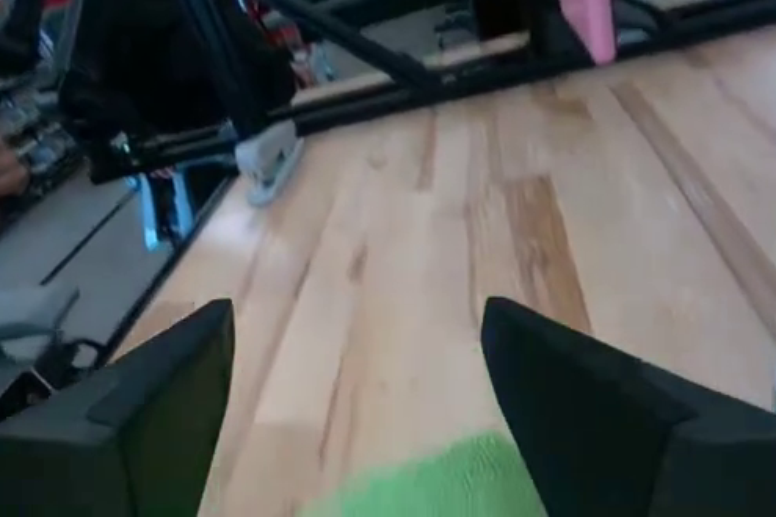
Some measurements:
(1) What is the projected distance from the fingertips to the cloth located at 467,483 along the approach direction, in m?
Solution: 0.068
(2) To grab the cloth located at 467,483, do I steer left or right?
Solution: right
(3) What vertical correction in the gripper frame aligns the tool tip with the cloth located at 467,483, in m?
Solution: 0.117 down
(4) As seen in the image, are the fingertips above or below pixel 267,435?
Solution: above
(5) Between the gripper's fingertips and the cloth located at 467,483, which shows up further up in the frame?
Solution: the gripper's fingertips
